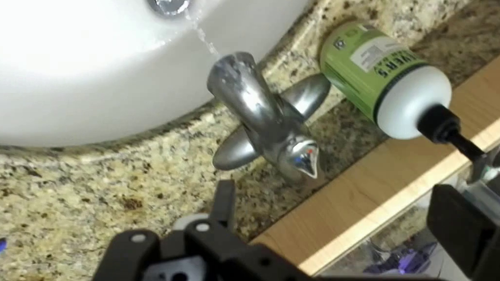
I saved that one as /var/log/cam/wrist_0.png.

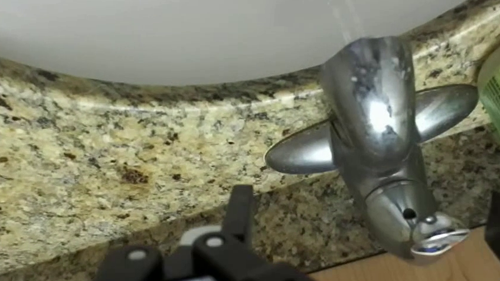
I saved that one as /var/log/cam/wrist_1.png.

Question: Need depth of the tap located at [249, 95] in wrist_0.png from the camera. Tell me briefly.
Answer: The depth is 27.5 centimetres.

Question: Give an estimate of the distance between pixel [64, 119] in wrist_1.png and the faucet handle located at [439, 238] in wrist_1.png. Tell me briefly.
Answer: roughly 22.4 centimetres

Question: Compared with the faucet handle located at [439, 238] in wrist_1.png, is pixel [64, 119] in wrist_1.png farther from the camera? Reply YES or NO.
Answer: YES

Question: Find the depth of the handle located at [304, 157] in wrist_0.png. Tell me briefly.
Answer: I'd say 26.4 centimetres.

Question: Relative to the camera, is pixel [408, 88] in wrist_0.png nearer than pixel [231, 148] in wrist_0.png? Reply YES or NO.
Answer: YES

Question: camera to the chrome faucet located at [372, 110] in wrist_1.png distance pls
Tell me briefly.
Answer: 18.6 centimetres from the camera.

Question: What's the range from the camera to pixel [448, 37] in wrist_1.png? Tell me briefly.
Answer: Approximately 25.5 centimetres.

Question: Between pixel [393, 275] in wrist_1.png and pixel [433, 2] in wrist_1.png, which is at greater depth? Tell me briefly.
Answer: Pixel [393, 275] in wrist_1.png is the farther one.

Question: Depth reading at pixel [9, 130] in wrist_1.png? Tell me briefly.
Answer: About 28.0 centimetres.

